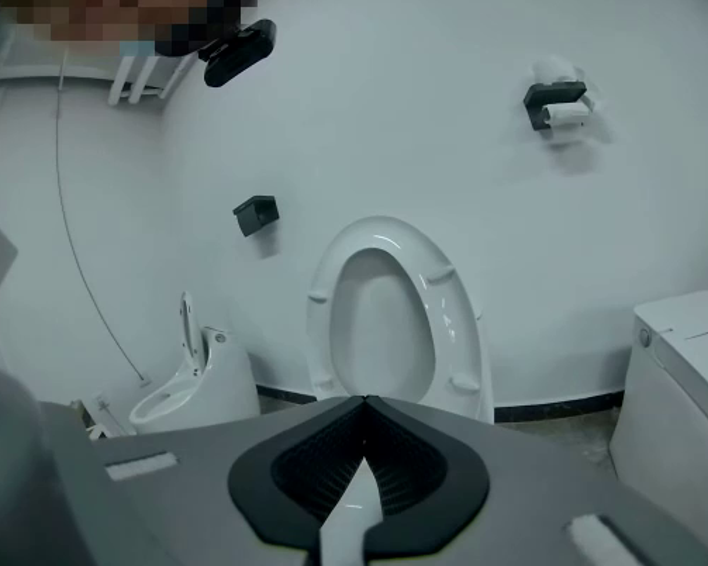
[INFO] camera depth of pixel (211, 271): 121.3 centimetres
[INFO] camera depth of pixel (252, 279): 105.3 centimetres
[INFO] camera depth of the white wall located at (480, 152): 50.9 centimetres
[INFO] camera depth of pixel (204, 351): 85.1 centimetres
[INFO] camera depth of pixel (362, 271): 43.5 centimetres
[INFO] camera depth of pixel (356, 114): 63.5 centimetres
